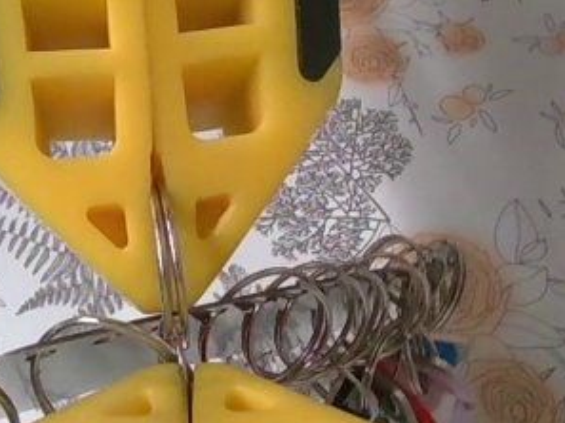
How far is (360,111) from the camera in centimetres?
30.6

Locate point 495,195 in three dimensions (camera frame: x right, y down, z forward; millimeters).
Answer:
(76, -7, 282)

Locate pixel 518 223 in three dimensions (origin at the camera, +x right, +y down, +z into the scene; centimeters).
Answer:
(8.2, 0.3, 27.6)

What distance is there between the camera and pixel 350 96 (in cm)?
31.0

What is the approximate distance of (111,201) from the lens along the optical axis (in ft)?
0.303

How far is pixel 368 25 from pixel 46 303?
18.1 cm

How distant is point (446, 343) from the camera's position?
0.253 meters

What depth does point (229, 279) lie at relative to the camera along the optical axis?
26.9 centimetres

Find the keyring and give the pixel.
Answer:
[328, 321]

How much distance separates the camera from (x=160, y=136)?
92 millimetres

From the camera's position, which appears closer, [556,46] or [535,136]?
[535,136]

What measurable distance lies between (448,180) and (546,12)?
100 millimetres

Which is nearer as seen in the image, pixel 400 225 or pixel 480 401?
pixel 480 401

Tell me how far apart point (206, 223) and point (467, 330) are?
175mm

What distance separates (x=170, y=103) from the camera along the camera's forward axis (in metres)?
0.092

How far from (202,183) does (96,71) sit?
0.065 ft

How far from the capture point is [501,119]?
30.0 centimetres
